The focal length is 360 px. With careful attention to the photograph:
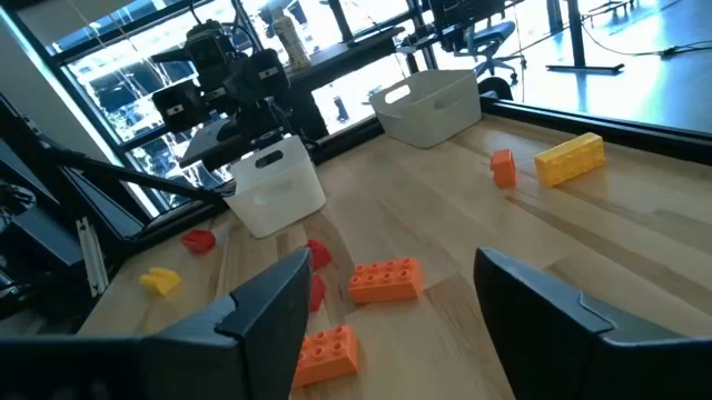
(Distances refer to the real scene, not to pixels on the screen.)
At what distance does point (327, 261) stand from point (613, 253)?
0.277 metres

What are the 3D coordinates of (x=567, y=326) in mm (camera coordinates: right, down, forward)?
(38, 23, 65)

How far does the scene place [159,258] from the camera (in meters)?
0.643

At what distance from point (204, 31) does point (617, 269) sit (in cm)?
56.1

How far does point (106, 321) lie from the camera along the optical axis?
509 millimetres

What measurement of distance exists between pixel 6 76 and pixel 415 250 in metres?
3.549

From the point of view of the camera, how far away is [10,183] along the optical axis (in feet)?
2.126

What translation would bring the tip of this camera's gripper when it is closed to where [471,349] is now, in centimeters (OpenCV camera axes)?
(6.7, 8.6, 14.4)

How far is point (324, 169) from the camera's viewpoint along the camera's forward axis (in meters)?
0.705

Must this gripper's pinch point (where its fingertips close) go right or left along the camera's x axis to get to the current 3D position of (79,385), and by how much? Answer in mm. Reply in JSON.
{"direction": "left", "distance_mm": 39}

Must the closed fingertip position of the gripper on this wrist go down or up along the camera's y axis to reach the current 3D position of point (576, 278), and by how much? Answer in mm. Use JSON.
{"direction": "down", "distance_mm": 40}

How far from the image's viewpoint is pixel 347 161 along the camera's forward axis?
0.691 m

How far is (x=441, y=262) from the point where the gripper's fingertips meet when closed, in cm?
24.8

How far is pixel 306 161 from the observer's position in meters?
0.518

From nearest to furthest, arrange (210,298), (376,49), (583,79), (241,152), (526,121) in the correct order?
1. (210,298)
2. (526,121)
3. (241,152)
4. (376,49)
5. (583,79)

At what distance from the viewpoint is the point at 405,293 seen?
318 mm

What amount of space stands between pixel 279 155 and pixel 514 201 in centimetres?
44.5

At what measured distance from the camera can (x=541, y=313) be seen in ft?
0.240

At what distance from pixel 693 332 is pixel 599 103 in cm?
261.8

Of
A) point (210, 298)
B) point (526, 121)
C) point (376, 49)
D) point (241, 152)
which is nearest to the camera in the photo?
point (210, 298)

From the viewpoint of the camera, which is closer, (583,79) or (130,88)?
(583,79)

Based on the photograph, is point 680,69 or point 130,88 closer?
point 680,69

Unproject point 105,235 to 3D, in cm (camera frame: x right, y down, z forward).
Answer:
(-48.7, 6.4, 67.7)

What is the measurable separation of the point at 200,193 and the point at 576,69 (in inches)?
129.74

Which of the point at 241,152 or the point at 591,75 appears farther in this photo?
the point at 591,75

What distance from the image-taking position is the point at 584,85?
2.687 metres

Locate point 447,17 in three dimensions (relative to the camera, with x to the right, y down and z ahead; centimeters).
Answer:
(56.3, -120.9, 235.3)
